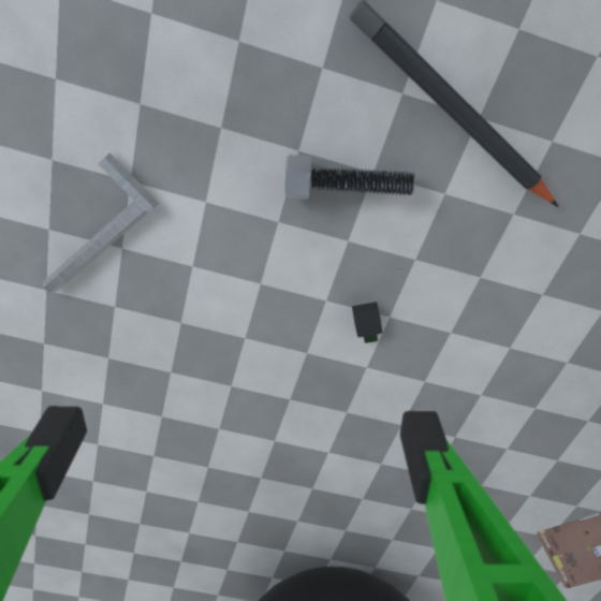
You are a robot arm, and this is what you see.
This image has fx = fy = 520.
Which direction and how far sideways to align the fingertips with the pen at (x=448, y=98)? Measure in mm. 80 mm to the right, more or less.
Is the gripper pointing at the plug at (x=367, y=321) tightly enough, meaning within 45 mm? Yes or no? no
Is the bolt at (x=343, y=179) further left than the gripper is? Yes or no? no
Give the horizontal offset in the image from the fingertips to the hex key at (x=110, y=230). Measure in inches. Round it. That's 3 in to the left.
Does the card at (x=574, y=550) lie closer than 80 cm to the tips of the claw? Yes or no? yes
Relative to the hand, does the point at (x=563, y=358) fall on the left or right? Hmm, right.
